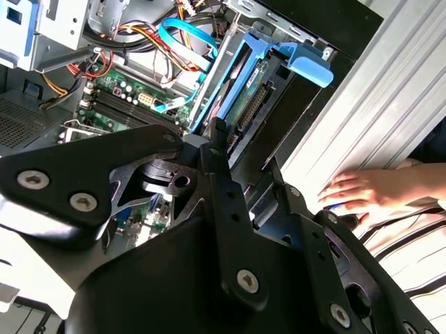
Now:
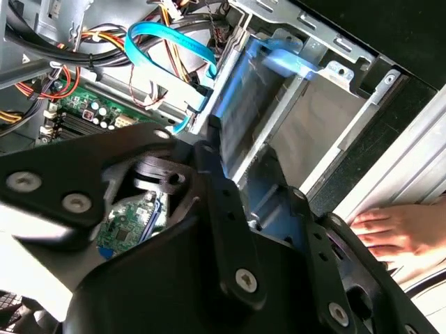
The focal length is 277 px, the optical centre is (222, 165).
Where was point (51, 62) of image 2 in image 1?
[95, 48]
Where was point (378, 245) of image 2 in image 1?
[350, 200]
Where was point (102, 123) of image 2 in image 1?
[127, 98]
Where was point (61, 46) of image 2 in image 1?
[102, 36]
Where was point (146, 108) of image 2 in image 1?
[163, 86]
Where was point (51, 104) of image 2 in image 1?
[88, 82]
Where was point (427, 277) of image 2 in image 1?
[396, 240]
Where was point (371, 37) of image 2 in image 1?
[311, 26]
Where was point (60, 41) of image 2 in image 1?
[102, 32]
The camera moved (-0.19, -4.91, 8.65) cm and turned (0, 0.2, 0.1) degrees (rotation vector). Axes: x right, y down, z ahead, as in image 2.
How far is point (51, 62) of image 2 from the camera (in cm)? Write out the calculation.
In image 1: (95, 48)
Lens distortion: small
Corrected for the turn = (95, 48) rotated by (0, -0.2, -0.1) degrees = (94, 48)
Disparity in x = 94 − 51 = 43 px
Pixels from centre = 94 − 222 = -128 px
Depth = (focal length × move right − pixels from centre × move ahead) / disparity = (277 × (-0.19) − (-128) × 8.65) / 43 = (-52.63 − (-1107.2)) / 43 = 1054.57 / 43 = 24.5 cm
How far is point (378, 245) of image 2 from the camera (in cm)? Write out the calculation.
In image 1: (350, 200)
Lens distortion: small
Corrected for the turn = (350, 200) rotated by (0, -0.2, -0.1) degrees = (349, 200)
Disparity in y = 200 − 245 = -45 px
Pixels from centre = 200 − 165 = 35 px
Depth = (focal length × move down − pixels from centre × move ahead) / disparity = (277 × (-4.91) − 35 × 8.65) / (-45) = (-1360.07 − 302.75) / (-45) = -1662.82 / (-45) = 37.0 cm
